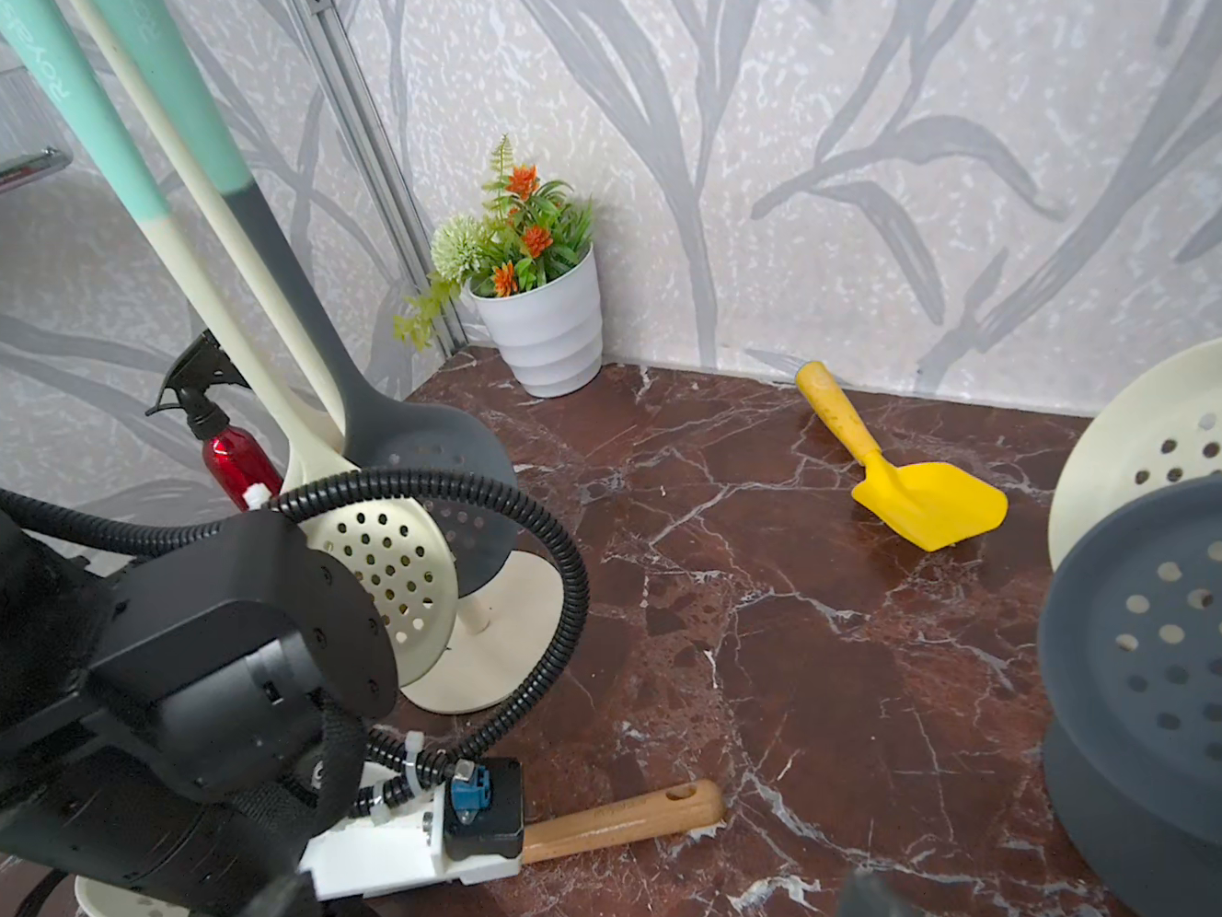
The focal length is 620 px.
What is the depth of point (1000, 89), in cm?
38.5
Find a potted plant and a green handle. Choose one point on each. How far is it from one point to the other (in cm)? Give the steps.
Potted plant: pixel (509, 256), depth ≈ 57.8 cm
Green handle: pixel (54, 41), depth ≈ 20.3 cm
Offset across the image ≈ 14.8 cm
Depth offset = 57.8 - 20.3 = 37.5 cm
Distance = √(offset across the image² + depth offset²) = √(14.8² + 37.5²) = 40.3 cm
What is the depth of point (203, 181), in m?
0.25
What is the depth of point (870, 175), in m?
0.46
